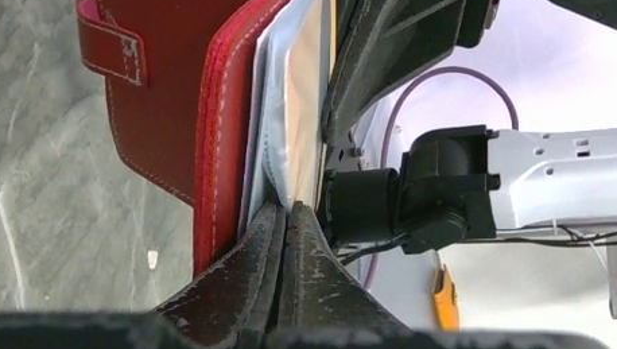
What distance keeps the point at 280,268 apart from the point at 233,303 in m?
0.017

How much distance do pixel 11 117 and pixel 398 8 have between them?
6.29 inches

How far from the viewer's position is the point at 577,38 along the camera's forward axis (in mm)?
645

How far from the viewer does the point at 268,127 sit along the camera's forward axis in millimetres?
120

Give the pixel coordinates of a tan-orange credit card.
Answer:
(313,74)

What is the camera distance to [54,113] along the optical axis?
255 millimetres

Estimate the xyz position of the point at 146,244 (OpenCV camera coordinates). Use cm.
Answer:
(-8.4, 3.6, 30.4)

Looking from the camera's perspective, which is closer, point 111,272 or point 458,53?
point 111,272

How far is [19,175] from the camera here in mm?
236

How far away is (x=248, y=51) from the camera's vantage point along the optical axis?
110mm

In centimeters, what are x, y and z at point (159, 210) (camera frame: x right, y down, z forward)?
(-8.0, 1.9, 31.5)

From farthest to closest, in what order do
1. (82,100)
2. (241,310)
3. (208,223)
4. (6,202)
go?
(82,100) > (6,202) > (208,223) > (241,310)

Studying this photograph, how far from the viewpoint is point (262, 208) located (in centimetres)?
13.1

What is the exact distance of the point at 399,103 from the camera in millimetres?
761

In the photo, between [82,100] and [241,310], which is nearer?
[241,310]

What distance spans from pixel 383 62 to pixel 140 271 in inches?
6.88

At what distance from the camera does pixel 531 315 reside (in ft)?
3.273

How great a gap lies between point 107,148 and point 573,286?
0.902m
